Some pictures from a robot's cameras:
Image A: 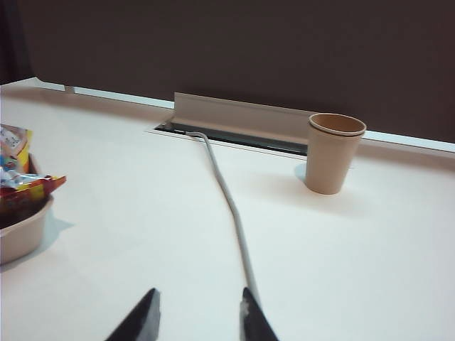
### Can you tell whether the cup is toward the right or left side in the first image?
Right

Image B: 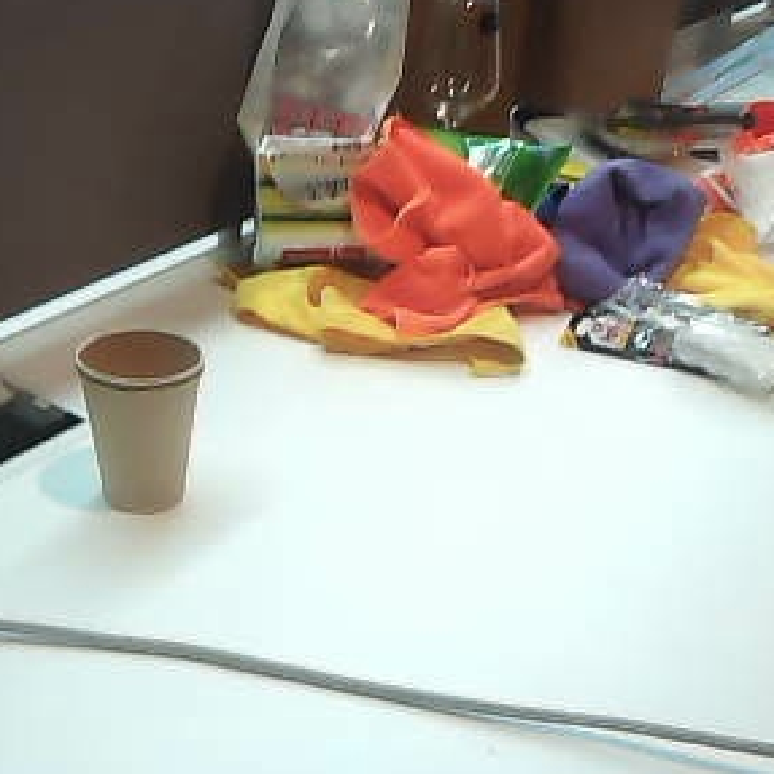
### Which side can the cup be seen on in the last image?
Left

